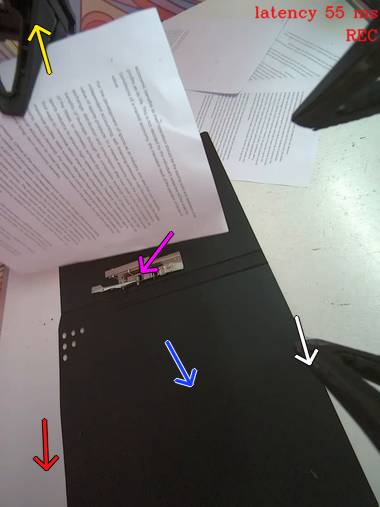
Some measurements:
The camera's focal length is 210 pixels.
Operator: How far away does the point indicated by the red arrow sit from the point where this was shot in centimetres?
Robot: approx. 29.6 centimeters
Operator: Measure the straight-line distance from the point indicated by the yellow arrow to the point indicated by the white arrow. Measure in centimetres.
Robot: approx. 25.7 centimeters
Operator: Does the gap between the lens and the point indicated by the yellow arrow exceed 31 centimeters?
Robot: no
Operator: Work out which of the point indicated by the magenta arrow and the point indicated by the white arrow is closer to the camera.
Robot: the point indicated by the white arrow
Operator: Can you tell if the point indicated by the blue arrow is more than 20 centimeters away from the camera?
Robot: yes
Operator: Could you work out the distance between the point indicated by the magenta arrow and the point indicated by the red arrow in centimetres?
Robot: approx. 27.4 centimeters
